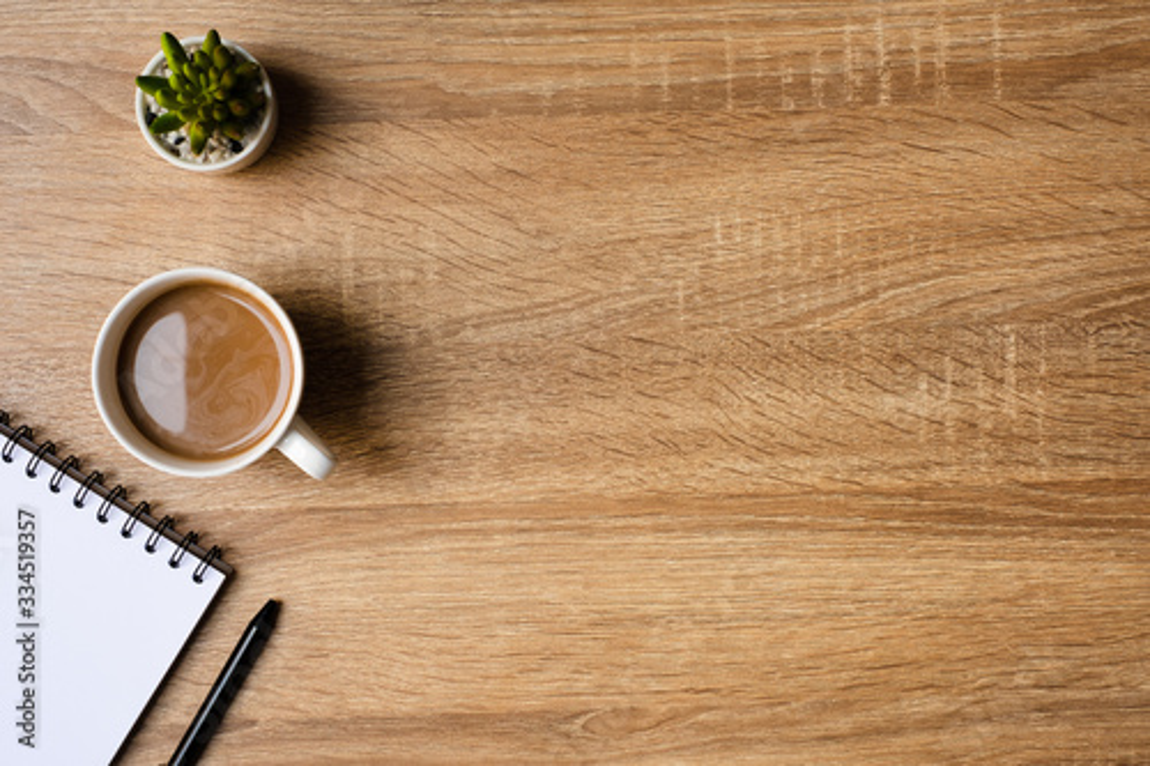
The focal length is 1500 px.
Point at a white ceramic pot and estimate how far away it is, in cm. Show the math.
Position in the image: (251, 143)
Endpoints: (136, 106), (274, 132)
Apparent size = √((274 − 136)² + (132 − 106)²) = 140 px
Physical size ≈ 6.1 cm
Distance from the camera = focal length × physical size / apparent size = 1500 × 6.1 / 140 = 65.4 cm
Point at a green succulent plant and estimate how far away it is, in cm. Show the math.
Position in the image: (203, 90)
Endpoints: (136, 81), (265, 100)
Apparent size = √((265 − 136)² + (100 − 81)²) = 130 px
Physical size ≈ 5.5 cm
Distance from the camera = focal length × physical size / apparent size = 1500 × 5.5 / 130 = 63.5 cm
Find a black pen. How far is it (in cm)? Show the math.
Position in the image: (226, 686)
Endpoints: (180, 764), (277, 601)
Apparent size = √((277 − 180)² + (764 − 601)²) = 190 px
Physical size ≈ 8.4 cm
Distance from the camera = focal length × physical size / apparent size = 1500 × 8.4 / 190 = 66.3 cm
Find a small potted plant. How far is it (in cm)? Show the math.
Position in the image: (205, 104)
Endpoints: (152, 60), (265, 150)
Apparent size = √((265 − 152)² + (150 − 60)²) = 144 px
Physical size ≈ 6.1 cm
Distance from the camera = focal length × physical size / apparent size = 1500 × 6.1 / 144 = 63.5 cm
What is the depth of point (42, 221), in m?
0.664
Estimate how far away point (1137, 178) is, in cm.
67.3
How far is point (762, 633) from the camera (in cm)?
66.9
